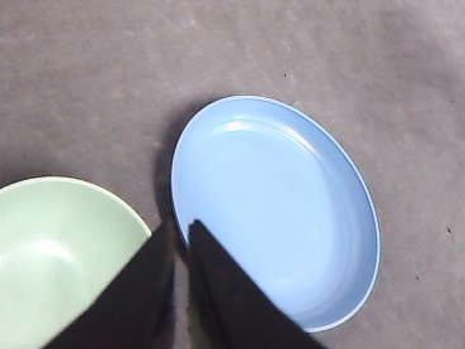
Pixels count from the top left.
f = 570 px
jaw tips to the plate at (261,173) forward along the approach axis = 0.35 m.
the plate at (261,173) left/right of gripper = Right.
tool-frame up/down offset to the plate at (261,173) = Down 0.16 m.
